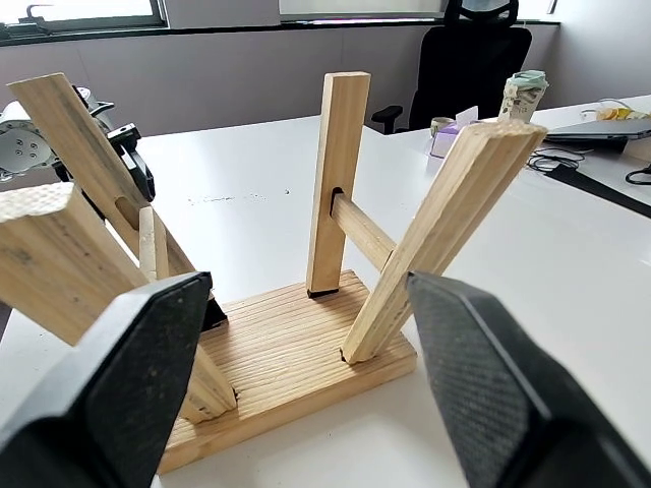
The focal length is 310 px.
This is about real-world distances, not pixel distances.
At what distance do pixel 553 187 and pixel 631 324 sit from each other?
340 mm

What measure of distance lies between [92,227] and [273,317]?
0.220 metres

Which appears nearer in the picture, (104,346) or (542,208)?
(104,346)

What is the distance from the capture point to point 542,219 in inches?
19.43

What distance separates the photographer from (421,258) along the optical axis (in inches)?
6.02

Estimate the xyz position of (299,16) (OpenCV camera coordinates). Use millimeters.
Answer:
(-87, -1064, 1341)

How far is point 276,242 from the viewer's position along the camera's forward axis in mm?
456

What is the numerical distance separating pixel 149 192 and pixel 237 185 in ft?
1.139

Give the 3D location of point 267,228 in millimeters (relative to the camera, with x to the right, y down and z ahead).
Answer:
(-83, -53, 485)

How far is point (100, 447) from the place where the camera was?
0.053 metres

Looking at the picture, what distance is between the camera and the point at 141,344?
0.065 meters

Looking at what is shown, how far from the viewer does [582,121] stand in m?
0.892

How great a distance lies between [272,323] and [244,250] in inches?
6.53

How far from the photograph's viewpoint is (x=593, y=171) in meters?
0.631

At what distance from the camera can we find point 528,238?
0.455 m

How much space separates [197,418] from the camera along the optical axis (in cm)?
22.8

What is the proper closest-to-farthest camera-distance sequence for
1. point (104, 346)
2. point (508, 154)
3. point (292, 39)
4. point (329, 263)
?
point (104, 346) < point (508, 154) < point (329, 263) < point (292, 39)

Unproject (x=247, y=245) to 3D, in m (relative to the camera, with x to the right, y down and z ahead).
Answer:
(-0.106, -0.024, 0.452)

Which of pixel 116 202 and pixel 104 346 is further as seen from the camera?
pixel 116 202

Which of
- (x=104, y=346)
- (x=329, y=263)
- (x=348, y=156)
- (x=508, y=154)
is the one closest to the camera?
(x=104, y=346)

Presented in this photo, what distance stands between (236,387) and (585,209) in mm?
605

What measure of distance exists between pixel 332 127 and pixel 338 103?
0.016m
